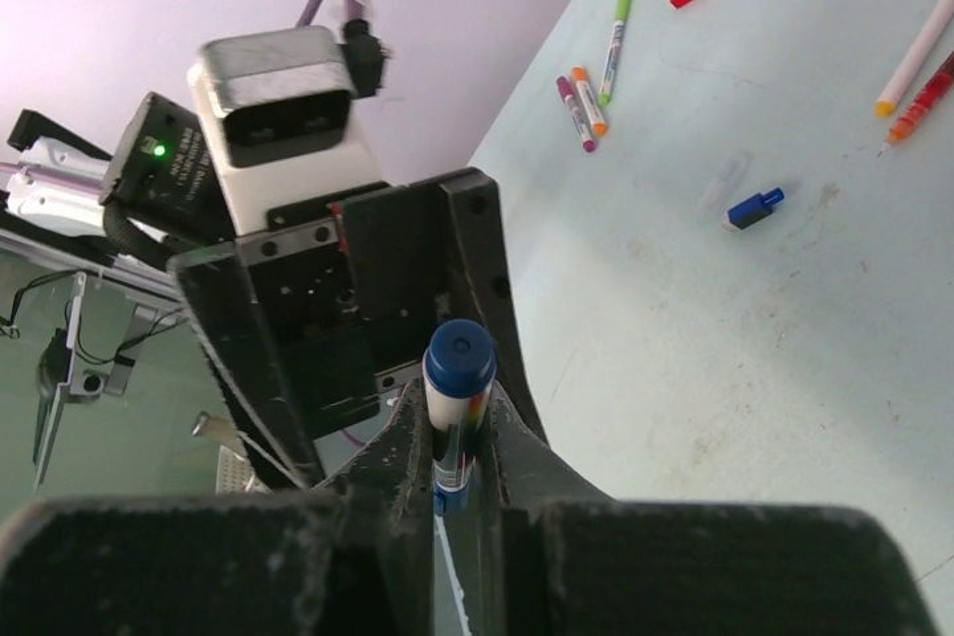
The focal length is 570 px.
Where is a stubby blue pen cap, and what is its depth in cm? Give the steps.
Location: (461, 345)
Edges: (460, 319), (460, 398)
Apparent size = 398 − 319 = 79 px
Real size ≈ 1.4 cm
Depth = focal length × real size / apparent size = 570 × 1.4 / 79 = 10.1 cm
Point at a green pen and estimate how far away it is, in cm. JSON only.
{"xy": [610, 66], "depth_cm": 57.4}
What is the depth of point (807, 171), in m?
0.353
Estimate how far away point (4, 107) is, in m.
0.708
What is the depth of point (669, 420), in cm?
37.6
